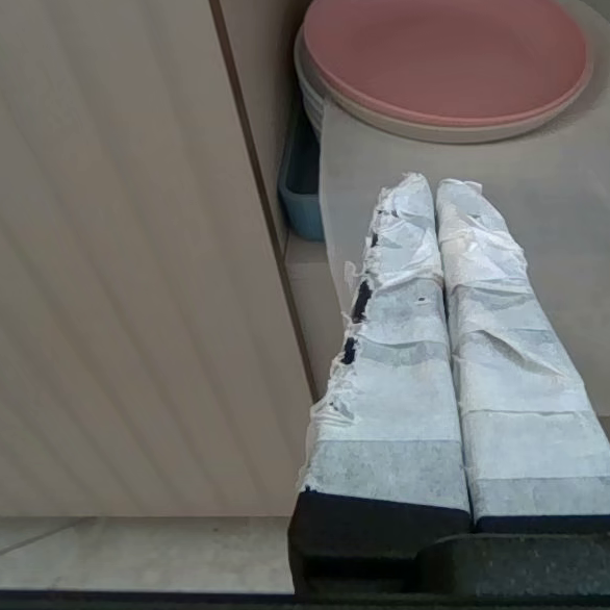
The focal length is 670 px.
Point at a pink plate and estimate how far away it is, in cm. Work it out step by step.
Location: (445, 42)
Edge pixels: (300, 34), (592, 72)
Span in pixels = √((592 − 300)² + (72 − 34)²) = 294 px
Real span ≈ 19.3 cm
Distance = focal length × real span / span in pixels = 670 × 19.3 / 294 = 44.0 cm
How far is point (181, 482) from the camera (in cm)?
59.9
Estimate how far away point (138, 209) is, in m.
0.377
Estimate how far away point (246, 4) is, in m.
0.352
